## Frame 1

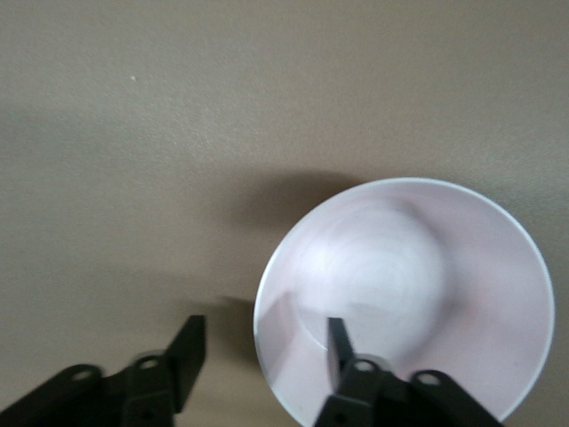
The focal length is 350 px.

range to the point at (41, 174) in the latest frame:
0.18m
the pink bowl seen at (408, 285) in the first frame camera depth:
0.18m
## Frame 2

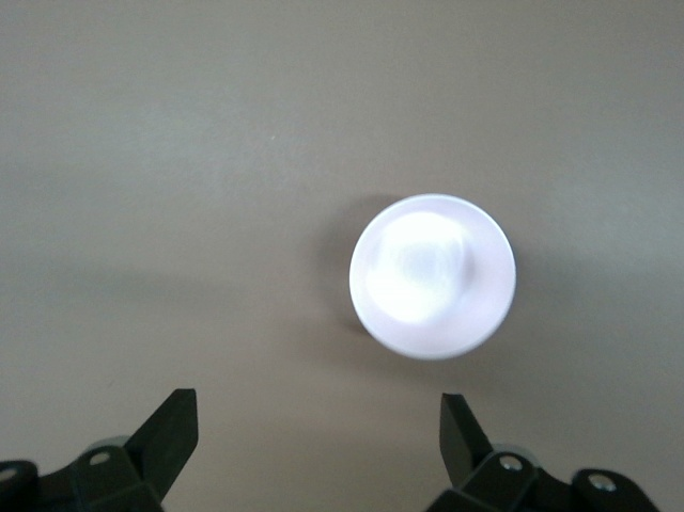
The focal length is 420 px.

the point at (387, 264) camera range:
0.33m
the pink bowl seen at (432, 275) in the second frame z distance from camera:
0.33m
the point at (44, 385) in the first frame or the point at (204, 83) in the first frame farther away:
The point at (204, 83) in the first frame
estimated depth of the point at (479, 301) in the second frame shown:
0.32m
